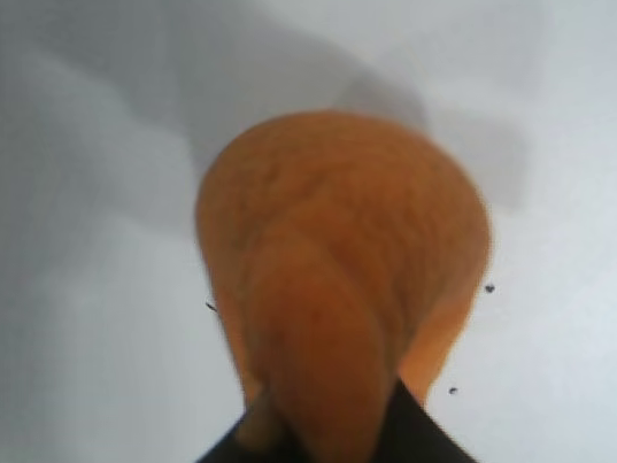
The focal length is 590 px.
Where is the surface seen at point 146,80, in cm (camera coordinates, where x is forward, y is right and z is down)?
(25.0, -6.8, -6.3)

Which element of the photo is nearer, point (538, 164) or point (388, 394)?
point (388, 394)

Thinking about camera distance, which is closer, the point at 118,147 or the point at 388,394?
the point at 388,394

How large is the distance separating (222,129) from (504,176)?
117mm

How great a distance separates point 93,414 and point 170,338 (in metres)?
0.05

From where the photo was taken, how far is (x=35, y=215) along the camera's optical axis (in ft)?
0.88

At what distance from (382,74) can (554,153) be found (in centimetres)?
7.5

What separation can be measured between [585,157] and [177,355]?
0.19 meters

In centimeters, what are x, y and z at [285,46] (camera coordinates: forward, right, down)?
(23.9, -0.9, -7.5)

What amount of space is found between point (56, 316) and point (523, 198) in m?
0.21

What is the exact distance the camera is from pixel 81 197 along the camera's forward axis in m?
0.26

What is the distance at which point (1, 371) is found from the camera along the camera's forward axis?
11.09 inches

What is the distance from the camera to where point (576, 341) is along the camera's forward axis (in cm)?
23.7

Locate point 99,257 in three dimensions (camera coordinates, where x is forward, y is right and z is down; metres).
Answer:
(0.266, -0.092, 0.012)

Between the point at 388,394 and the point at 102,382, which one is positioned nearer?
the point at 388,394

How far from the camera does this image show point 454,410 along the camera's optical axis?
0.25 m

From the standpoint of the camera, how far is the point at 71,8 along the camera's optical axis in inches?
9.87

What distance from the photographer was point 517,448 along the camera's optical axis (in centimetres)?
24.7

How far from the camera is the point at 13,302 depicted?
0.28 m

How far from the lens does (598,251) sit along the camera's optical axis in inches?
9.08

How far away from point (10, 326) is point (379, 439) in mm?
245
